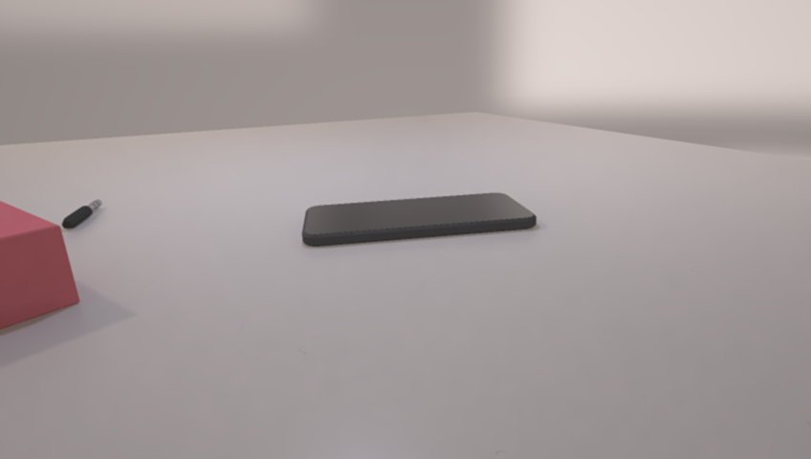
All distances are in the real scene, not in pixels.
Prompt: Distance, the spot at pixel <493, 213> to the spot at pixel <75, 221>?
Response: 0.312 metres

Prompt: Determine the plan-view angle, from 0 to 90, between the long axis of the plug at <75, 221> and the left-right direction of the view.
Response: 77 degrees

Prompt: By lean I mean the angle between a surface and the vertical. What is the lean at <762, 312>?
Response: 90 degrees

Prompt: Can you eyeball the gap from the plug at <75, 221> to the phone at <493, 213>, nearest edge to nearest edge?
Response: 0.174 metres

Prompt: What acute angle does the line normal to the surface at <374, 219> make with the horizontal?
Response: 90 degrees

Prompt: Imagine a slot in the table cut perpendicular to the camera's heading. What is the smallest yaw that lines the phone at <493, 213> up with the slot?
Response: 8 degrees

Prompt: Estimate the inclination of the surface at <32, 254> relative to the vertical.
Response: 0 degrees

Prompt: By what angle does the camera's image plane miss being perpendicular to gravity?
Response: 72 degrees

